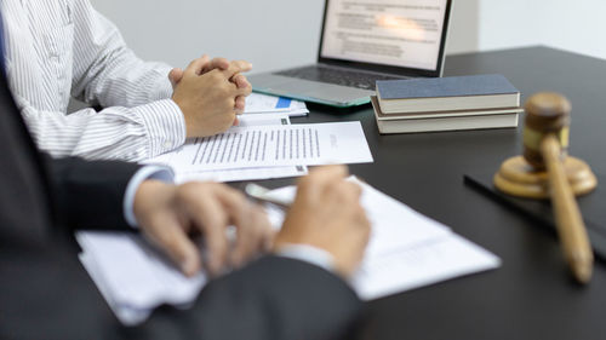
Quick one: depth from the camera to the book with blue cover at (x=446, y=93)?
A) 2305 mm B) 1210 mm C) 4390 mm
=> B) 1210 mm
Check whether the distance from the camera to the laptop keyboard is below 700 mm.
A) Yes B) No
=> B) No
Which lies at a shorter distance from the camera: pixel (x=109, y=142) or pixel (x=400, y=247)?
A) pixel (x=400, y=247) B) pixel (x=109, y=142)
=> A) pixel (x=400, y=247)
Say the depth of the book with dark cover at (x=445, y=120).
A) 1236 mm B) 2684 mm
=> A) 1236 mm
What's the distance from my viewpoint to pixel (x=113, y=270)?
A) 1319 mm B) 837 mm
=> B) 837 mm
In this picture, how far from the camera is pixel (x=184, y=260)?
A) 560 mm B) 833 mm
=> B) 833 mm
